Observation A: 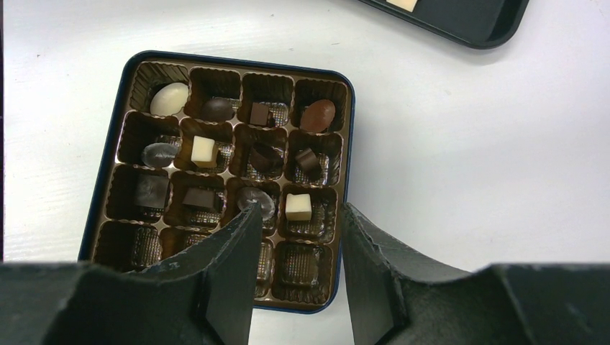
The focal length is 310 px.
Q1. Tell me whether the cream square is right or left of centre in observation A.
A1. Left.

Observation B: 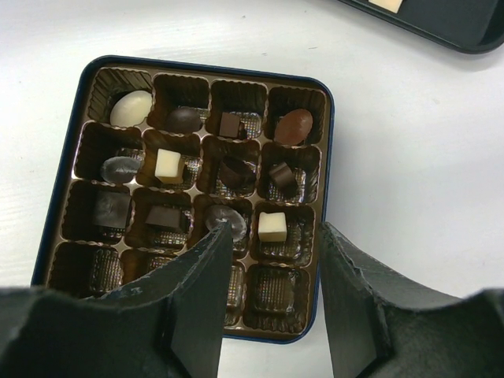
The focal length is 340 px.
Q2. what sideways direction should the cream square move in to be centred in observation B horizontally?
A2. Right.

